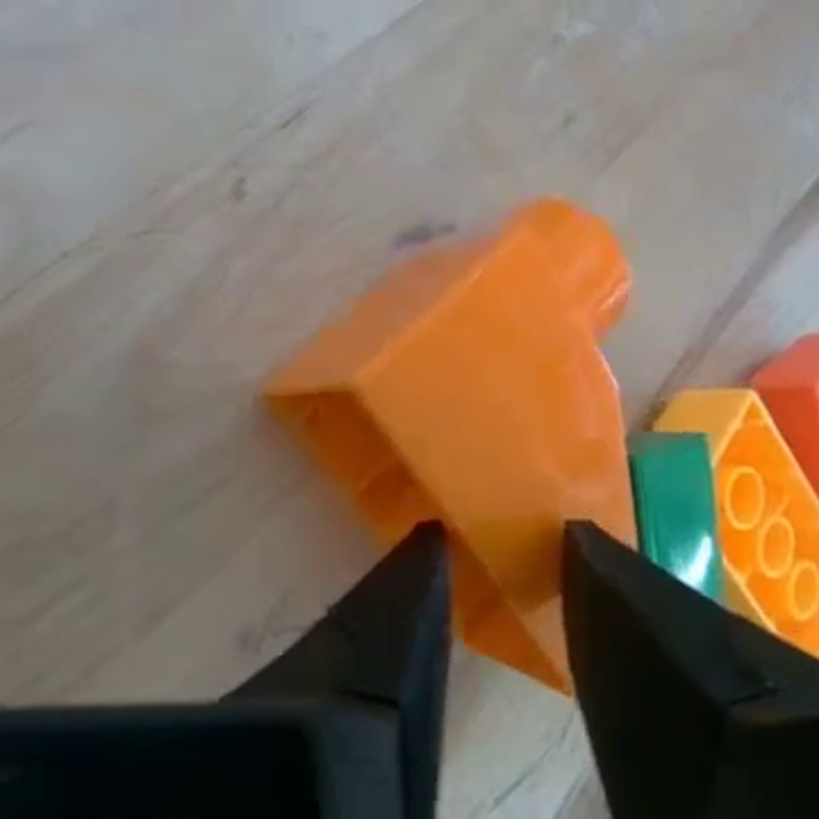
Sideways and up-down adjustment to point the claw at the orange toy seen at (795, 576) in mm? Centering the claw on the orange toy seen at (795, 576) means moving it 67 millimeters to the right and 30 millimeters down.
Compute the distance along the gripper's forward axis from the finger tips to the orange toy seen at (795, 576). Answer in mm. Ignoring sideways offset, the orange toy seen at (795, 576) is ahead of the fingertips along the tool axis by 40 millimeters.
